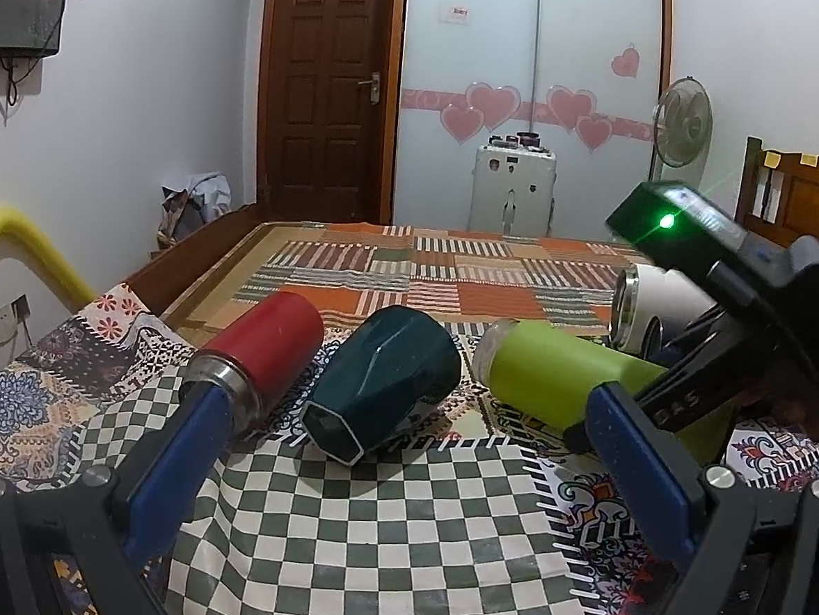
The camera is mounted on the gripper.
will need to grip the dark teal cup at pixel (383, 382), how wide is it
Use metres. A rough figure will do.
From the image, the width of the dark teal cup at pixel (383, 382) is estimated at 0.06 m.
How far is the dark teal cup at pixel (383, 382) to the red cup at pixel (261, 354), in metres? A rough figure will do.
The estimated distance from the red cup at pixel (261, 354) to the dark teal cup at pixel (383, 382) is 0.08 m.
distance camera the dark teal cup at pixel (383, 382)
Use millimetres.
The dark teal cup at pixel (383, 382) lies at roughly 219 mm from the camera.
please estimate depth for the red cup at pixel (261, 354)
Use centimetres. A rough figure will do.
The z-distance from the camera to the red cup at pixel (261, 354) is 24 cm.
